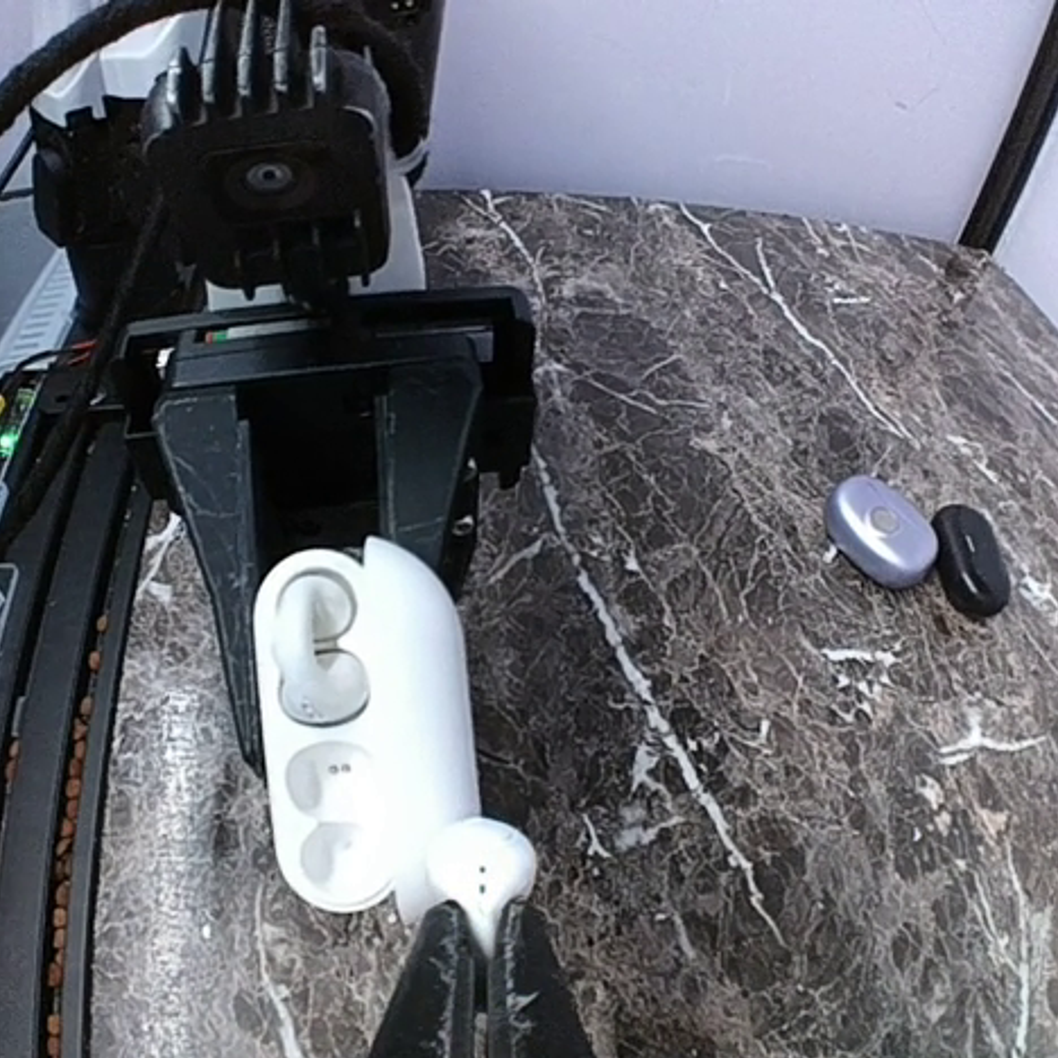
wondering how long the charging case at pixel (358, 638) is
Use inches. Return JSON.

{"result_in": 2.4}

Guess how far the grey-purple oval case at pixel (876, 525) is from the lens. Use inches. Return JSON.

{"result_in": 13.2}

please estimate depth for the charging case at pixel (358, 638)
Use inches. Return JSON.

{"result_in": 5.2}

